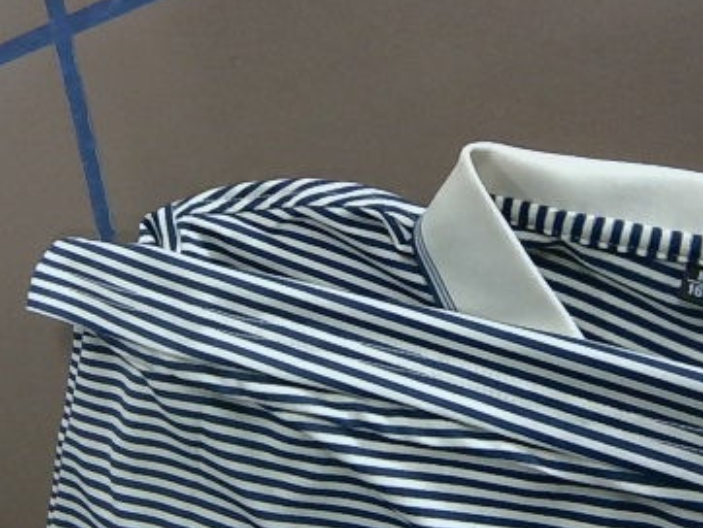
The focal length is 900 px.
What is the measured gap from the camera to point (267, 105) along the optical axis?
36.5 cm

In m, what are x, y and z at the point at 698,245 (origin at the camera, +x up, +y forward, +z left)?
(0.006, 0.296, -0.114)

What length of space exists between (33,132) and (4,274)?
0.217 feet

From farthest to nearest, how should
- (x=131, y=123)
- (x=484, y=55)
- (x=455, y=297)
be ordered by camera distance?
1. (x=131, y=123)
2. (x=484, y=55)
3. (x=455, y=297)

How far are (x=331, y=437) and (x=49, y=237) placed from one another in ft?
0.552

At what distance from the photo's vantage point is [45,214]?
403mm

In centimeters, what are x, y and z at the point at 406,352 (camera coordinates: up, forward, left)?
(-3.0, 30.7, -1.9)

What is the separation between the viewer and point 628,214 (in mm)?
301

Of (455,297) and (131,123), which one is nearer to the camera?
(455,297)

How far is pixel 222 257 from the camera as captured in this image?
357 mm

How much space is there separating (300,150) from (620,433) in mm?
163

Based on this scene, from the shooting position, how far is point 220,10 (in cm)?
37.1

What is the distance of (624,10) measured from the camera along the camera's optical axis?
0.317 m

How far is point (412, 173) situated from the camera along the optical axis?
34.6 centimetres

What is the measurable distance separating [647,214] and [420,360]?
91 mm

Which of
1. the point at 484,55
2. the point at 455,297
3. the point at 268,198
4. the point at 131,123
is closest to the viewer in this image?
the point at 455,297

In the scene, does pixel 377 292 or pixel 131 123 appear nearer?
pixel 377 292

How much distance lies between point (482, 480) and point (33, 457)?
0.702 ft

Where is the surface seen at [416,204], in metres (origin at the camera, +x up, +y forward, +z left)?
(0.023, 0.340, -0.025)

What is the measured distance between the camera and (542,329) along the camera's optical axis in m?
0.296

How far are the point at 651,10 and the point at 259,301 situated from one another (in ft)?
0.575

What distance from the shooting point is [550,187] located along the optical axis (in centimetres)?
30.8
